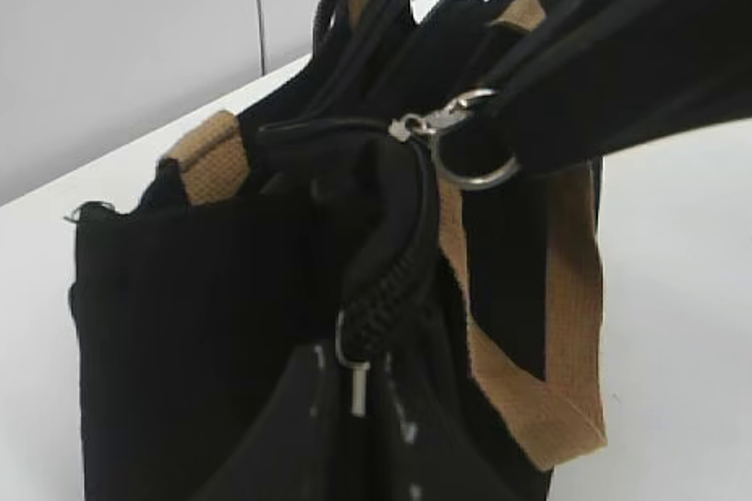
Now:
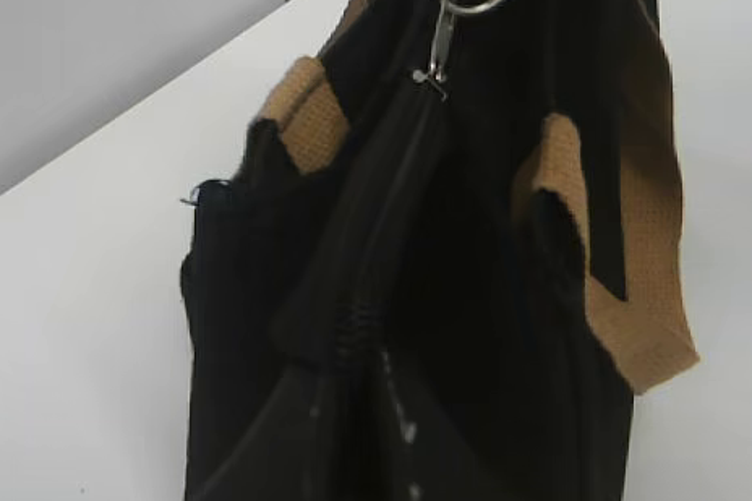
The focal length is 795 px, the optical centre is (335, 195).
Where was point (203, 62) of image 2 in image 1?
[174, 122]
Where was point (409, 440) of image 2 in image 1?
on the gripper
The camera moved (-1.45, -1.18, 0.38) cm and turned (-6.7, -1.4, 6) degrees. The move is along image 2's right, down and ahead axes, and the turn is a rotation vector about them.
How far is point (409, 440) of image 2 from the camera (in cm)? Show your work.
In image 1: it moves with the camera, so can't triangulate
Depth ≈ 8.9 cm
